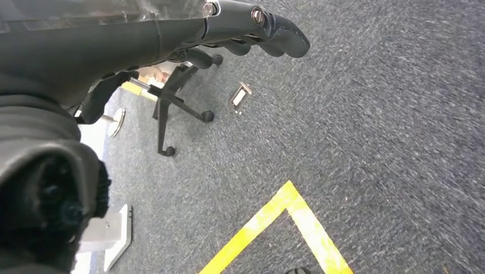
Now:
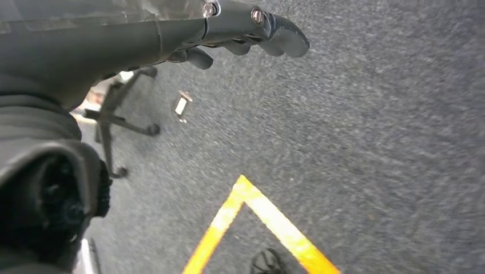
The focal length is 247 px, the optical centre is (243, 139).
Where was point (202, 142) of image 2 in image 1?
[253, 138]
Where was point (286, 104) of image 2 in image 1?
[356, 113]
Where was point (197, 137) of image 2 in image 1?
[249, 131]
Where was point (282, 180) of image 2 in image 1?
[334, 197]
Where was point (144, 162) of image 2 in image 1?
[192, 146]
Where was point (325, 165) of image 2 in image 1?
[391, 191]
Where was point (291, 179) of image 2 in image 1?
[345, 198]
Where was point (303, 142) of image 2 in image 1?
[369, 160]
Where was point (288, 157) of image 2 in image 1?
[347, 172]
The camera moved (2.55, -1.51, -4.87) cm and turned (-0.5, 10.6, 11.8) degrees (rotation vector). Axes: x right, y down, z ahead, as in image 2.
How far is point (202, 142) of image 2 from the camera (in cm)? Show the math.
Same point in image 1: (253, 138)
Lens distortion: small
Corrected for the turn = (253, 138) rotated by (0.5, -10.6, -11.8) degrees = (207, 139)
Disparity in x = 207 - 202 = 5 px, too small to triangulate
Depth ~ 90.8 cm
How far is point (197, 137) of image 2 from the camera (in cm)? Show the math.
Same point in image 1: (249, 131)
Lens distortion: small
Corrected for the turn = (249, 131) rotated by (0.5, -10.6, -11.8) degrees = (201, 132)
Disparity in y = 132 - 137 = -5 px, too small to triangulate
Depth ~ 92.8 cm
